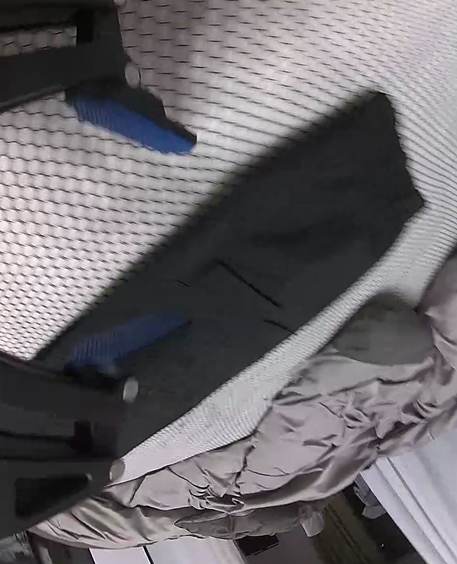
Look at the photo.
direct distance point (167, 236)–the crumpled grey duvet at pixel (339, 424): 548 millimeters
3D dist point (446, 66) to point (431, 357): 472 millimeters
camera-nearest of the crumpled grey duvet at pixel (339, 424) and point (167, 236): Point (167, 236)
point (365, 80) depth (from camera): 172 millimeters
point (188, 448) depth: 547 millimeters
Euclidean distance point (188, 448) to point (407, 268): 531 millimeters
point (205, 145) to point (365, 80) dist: 138 millimeters
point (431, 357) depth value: 439 millimeters
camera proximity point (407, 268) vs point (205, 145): Point (205, 145)
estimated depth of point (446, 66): 169 millimeters
